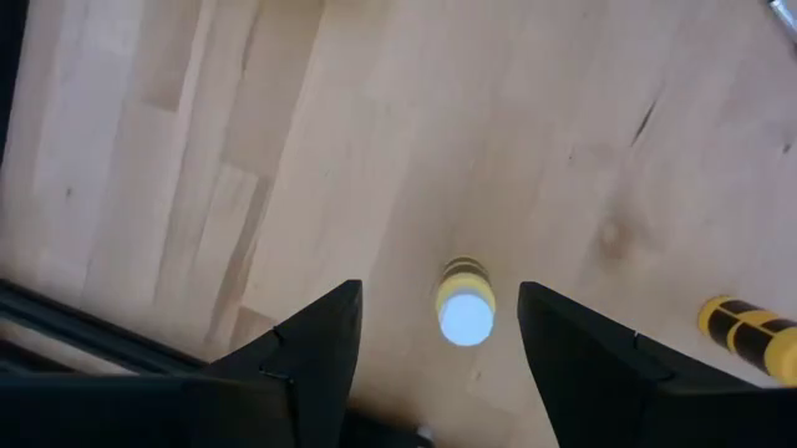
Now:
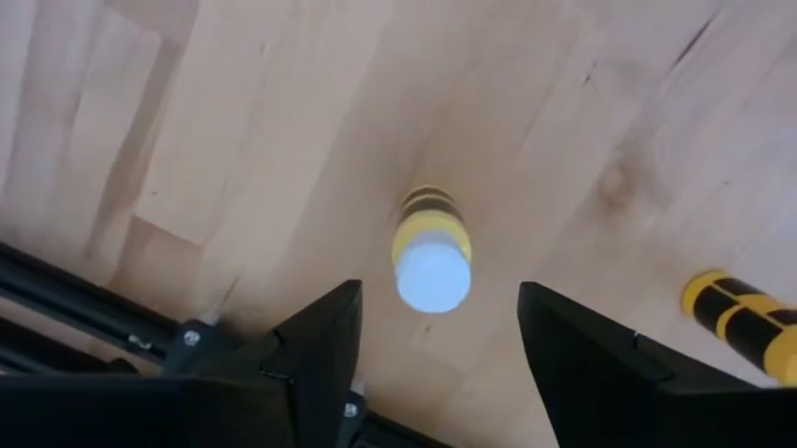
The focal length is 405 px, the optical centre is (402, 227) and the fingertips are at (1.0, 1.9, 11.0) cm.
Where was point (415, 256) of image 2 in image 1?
[451, 305]
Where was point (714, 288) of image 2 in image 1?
[720, 310]
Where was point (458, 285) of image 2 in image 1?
[485, 323]
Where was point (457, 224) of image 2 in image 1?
[483, 282]
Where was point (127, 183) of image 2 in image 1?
[236, 283]
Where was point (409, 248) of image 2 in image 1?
[446, 300]
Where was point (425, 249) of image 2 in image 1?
[458, 299]
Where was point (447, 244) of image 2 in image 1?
[476, 295]
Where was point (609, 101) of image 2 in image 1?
[590, 175]
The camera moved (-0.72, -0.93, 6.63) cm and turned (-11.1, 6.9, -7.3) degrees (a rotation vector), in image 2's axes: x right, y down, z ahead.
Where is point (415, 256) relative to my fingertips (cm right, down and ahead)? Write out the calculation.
Same point in image 1: (451, 305)
Lens distortion: small
Without the rotation = (451, 305) rotated by (11.1, -6.9, 7.3) degrees = (396, 228)
Shift in y = 228 - 256 = -28 px
Pixels from centre = 228 - 227 = 1 px
Depth = (focal length * move down - pixels from centre * move ahead) / shift = (405 * (-0.93) - 1 * 6.63) / (-28) = (-376.65 - 6.63) / (-28) = -383.28 / (-28) = 13.7 cm
Right of the camera = (x - centre x) * depth / focal length = (415 - 402) * 13.7 / 405 = 0.4 cm
Down from the camera = (y - centre y) * depth / focal length = (256 - 227) * 13.7 / 405 = 1.0 cm
Offset = (right, down, depth) - fingertips = (0.4, 1.0, 13.7) - (1.0, 1.9, 11.0) = (-0.6, -0.9, 2.7) cm
Between the fingers? no
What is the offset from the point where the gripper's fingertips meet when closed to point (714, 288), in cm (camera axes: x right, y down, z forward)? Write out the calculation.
Same point in image 1: (720, 310)
Lens distortion: small
Without the rotation = (720, 310) rotated by (11.1, -6.9, 7.3) degrees = (634, 260)
Shift in x = 634 - 714 = -80 px
Pixels from centre = 634 - 402 = 232 px
Depth = (focal length * move right - pixels from centre * move ahead) / shift = (405 * (-0.72) - 232 * 6.63) / (-80) = (-291.6 - 1538.16) / (-80) = -1829.76 / (-80) = 22.9 cm
Right of the camera ≈ 17.9 cm
Down from the camera ≈ 3.5 cm
Offset = (right, down, depth) - fingertips = (17.9, 3.5, 22.9) - (1.0, 1.9, 11.0) = (16.9, 1.6, 11.9) cm
Between the fingers? no
